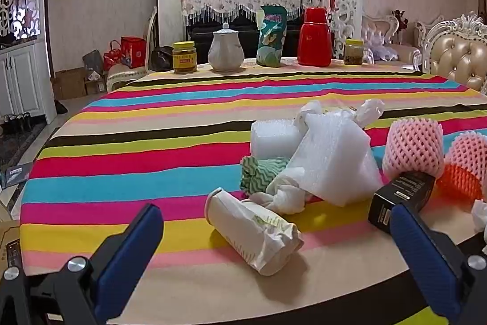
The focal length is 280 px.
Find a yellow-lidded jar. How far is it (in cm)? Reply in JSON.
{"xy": [184, 57], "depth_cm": 96.0}
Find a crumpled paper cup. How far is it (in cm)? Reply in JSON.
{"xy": [252, 232], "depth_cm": 22.4}
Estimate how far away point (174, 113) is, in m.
0.593
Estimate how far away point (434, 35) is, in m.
1.504
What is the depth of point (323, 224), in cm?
29.2
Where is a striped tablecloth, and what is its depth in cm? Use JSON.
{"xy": [172, 121], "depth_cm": 55.2}
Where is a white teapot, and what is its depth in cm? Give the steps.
Position in the image: (226, 48)
Edge pixels: (210, 47), (241, 47)
Span in pixels = 241 - 210 = 31 px
True span ~ 11.3 cm
Depth = focal length * true span / span in pixels = 280 * 11.3 / 31 = 102.1 cm
